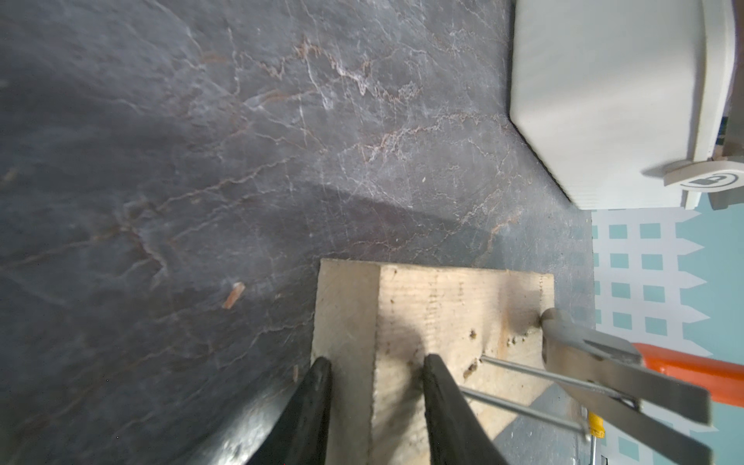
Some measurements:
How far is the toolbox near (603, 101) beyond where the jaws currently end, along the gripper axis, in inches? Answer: 6.5 in
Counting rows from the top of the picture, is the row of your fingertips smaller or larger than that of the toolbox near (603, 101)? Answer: larger
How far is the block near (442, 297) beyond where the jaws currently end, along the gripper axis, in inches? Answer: 0.8 in
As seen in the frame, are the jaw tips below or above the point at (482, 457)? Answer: above
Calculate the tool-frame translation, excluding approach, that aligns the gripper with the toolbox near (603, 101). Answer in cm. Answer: 18.3 cm to the right, then 7.7 cm up
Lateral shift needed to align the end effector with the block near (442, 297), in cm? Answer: 2.7 cm to the right
